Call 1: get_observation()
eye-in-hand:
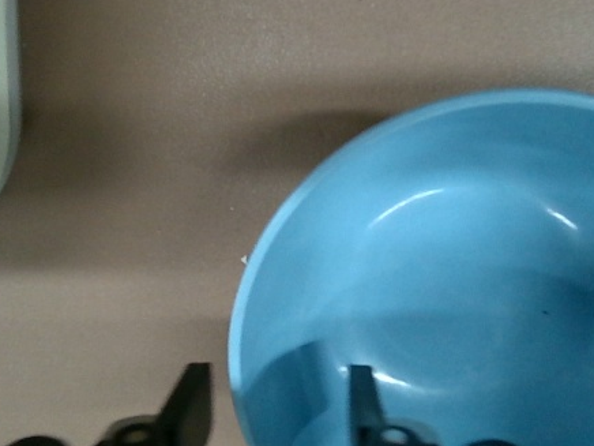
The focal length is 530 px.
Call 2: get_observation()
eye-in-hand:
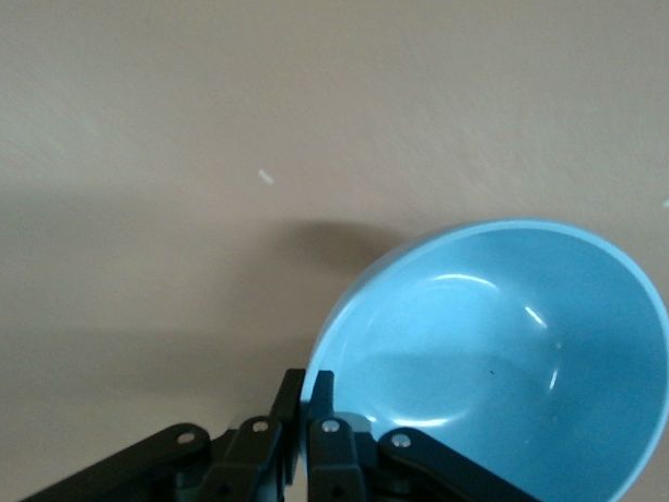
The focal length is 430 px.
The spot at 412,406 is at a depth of 18 centimeters.
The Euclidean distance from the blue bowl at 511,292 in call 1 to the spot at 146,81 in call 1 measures 14 centimeters.
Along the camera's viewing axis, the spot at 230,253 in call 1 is 18 centimeters out.
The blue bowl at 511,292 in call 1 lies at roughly 17 centimeters from the camera.
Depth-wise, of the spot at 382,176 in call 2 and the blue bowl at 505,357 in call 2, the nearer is the blue bowl at 505,357 in call 2.
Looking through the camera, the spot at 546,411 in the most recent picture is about 18 centimeters away.
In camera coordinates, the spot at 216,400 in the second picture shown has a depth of 22 centimeters.
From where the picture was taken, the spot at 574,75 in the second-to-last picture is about 16 centimeters away.
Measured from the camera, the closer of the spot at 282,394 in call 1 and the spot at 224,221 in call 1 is the spot at 282,394 in call 1.
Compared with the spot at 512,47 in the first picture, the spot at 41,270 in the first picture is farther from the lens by 3 centimeters.
